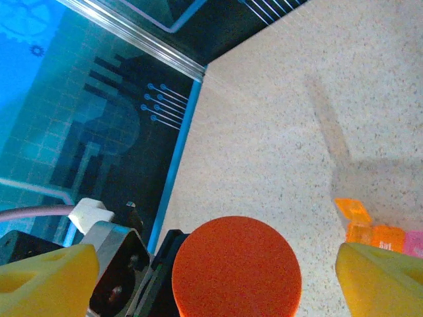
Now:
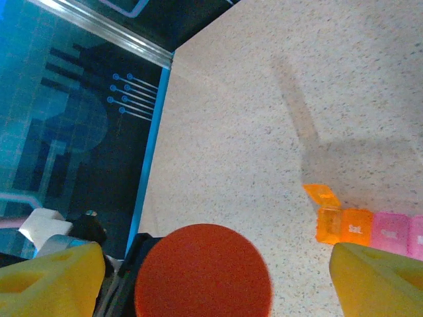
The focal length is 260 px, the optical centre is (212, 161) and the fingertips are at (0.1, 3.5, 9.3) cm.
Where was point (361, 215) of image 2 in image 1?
[392, 233]
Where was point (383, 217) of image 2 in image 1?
[415, 236]
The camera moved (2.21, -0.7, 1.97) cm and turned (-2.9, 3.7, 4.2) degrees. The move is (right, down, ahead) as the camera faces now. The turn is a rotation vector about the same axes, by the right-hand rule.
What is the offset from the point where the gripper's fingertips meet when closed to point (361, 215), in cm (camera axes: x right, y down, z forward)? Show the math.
Same point in image 1: (392, 233)
Lens distortion: small
With the camera's turn undone = (392, 233) rotated by (2.9, -3.7, -4.2) degrees = (370, 204)
Disparity in y = 204 − 215 = -11 px
Pixels from centre = 204 − 161 = 43 px
Depth = (focal length × move down − pixels from centre × move ahead) ÷ disparity = (260 × (-0.7) − 43 × 1.97) ÷ (-11) = (-182 − 84.71) ÷ (-11) = -266.71 ÷ (-11) = 24.2 cm
Right of the camera ≈ 14.0 cm
Down from the camera ≈ 5.2 cm
Offset = (right, down, depth) − fingertips = (14.0, 5.2, 24.2) − (0.1, 3.5, 9.3) = (13.9, 1.7, 14.9) cm
Would the fingertips close on that exact spot? no
